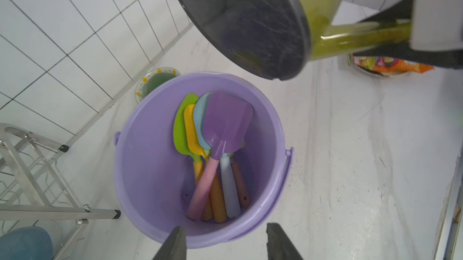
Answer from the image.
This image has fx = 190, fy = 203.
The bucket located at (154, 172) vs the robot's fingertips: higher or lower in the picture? Higher
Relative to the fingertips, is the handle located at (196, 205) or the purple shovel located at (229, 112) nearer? The purple shovel
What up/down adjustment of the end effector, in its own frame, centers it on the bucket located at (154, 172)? 3.8in down
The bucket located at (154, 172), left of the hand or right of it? Left
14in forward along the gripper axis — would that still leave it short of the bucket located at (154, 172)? No
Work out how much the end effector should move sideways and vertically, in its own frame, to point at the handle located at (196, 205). 1.4in left, 6.0in down
